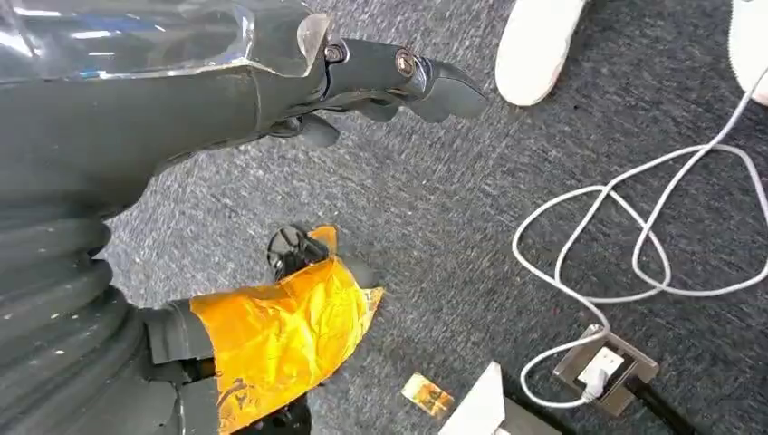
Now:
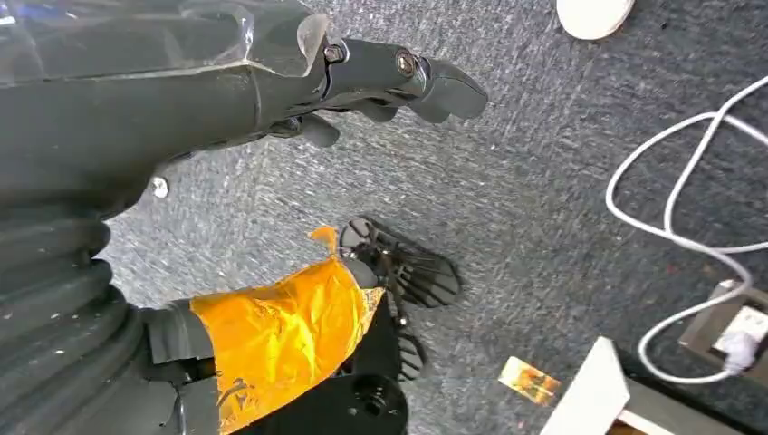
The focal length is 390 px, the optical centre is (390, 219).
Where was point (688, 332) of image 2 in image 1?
[561, 364]
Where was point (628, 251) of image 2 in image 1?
[523, 290]
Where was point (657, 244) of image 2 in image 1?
[546, 288]
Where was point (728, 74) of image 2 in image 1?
[617, 158]
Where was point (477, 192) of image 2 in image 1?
[405, 220]
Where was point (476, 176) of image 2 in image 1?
[406, 205]
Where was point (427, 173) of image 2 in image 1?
[362, 195]
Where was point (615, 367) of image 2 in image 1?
[499, 388]
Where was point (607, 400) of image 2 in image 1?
[487, 417]
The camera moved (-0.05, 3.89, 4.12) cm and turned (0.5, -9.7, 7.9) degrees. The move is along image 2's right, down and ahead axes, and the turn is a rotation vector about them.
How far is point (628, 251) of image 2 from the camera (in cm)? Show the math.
Same point in image 1: (523, 290)
Lens distortion: small
Corrected for the turn = (523, 290) rotated by (-0.5, 9.7, -7.9) degrees = (612, 274)
Shift in y = 274 − 251 = 23 px
Pixels from centre = 274 − 219 = 55 px
Depth = (focal length × move down − pixels from centre × move ahead) ÷ shift = (390 × 3.89 − 55 × 4.12) ÷ 23 = (1517.1 − 226.6) ÷ 23 = 1290.5 ÷ 23 = 56.1 cm
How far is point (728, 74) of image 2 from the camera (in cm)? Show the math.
Same point in image 1: (617, 158)
Lens distortion: small
Corrected for the turn = (617, 158) rotated by (-0.5, 9.7, -7.9) degrees = (703, 115)
Shift in y = 115 − 74 = 41 px
Pixels from centre = 115 − 219 = -104 px
Depth = (focal length × move down − pixels from centre × move ahead) ÷ shift = (390 × 3.89 − (-104) × 4.12) ÷ 41 = (1517.1 − (-428.48)) ÷ 41 = 1945.58 ÷ 41 = 47.5 cm
